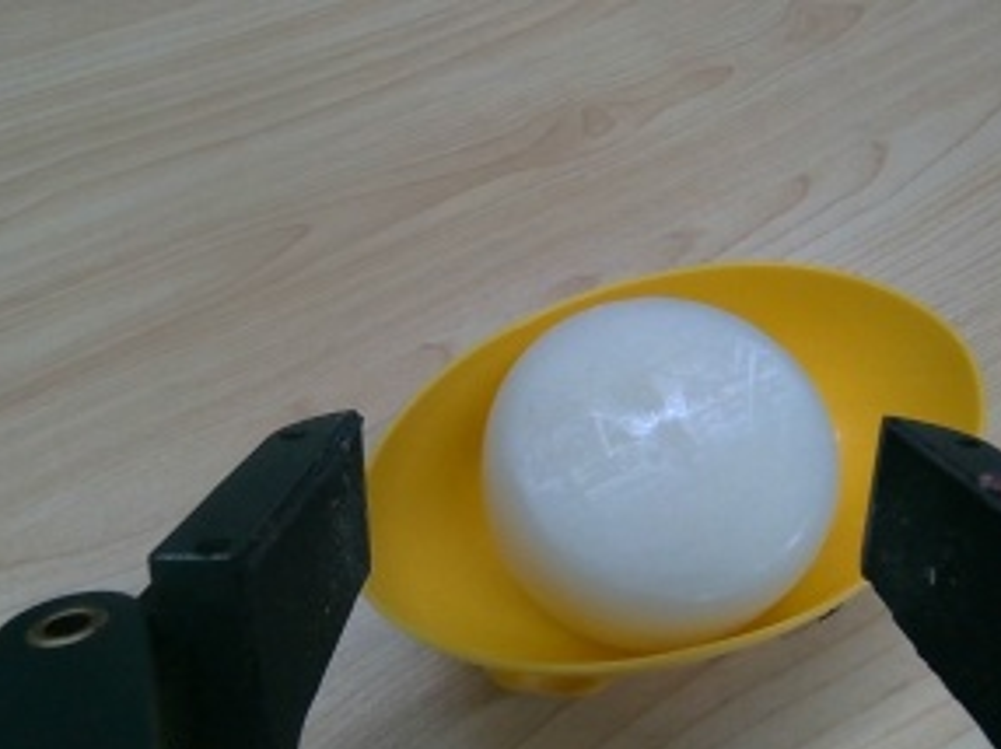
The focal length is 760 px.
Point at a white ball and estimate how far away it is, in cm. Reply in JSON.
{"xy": [659, 428], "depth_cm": 13.3}
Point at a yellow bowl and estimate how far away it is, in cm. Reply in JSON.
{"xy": [883, 358], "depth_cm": 16.3}
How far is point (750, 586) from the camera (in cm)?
12.6
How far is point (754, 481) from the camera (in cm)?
12.9
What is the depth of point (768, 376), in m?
0.14
